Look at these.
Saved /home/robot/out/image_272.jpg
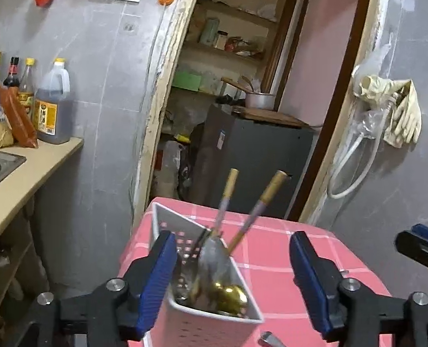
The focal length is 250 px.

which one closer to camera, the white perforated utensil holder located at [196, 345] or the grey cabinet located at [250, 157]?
The white perforated utensil holder is closer.
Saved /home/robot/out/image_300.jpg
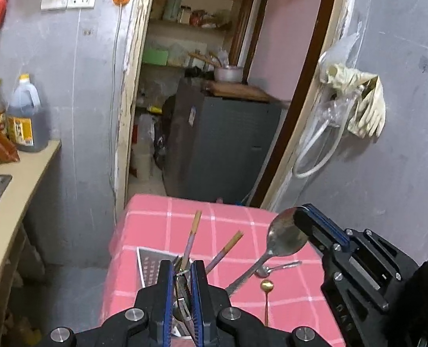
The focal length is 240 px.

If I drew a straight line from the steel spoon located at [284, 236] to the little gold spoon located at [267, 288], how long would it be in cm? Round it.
Around 30 cm.
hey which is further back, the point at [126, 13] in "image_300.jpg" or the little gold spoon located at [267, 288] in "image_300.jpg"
The farther one is the point at [126, 13] in "image_300.jpg".
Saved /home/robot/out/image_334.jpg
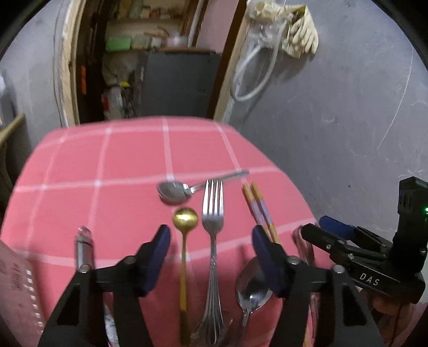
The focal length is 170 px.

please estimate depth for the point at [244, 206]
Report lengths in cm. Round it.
Its depth is about 20 cm.
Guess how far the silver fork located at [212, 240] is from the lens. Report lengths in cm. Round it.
It's 16 cm away.
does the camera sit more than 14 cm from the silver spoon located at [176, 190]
yes
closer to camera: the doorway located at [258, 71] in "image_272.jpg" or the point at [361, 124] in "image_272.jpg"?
That's the point at [361, 124] in "image_272.jpg".
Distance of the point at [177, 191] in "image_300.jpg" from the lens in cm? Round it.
Approximately 156 cm.
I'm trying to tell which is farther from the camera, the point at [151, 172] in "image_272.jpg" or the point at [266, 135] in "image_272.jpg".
The point at [266, 135] in "image_272.jpg" is the more distant one.
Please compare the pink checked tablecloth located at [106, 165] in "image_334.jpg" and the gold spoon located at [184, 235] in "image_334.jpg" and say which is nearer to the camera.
The closer one is the gold spoon.
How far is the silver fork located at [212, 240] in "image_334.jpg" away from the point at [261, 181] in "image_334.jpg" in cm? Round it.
Just about 12 cm.
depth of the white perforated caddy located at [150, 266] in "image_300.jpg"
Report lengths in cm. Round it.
Around 28 cm.
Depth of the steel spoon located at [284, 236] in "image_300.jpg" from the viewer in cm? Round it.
Close to 20 cm.
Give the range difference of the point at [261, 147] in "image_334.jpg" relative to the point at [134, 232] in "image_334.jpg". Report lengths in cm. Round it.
About 58 cm.
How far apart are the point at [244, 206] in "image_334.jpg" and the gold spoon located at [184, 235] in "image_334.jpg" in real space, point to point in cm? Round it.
Approximately 8 cm.
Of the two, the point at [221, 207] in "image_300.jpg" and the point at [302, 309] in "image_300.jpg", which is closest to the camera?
The point at [302, 309] in "image_300.jpg" sits closer.
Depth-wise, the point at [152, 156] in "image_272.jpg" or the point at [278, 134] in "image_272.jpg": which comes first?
The closer one is the point at [152, 156] in "image_272.jpg".
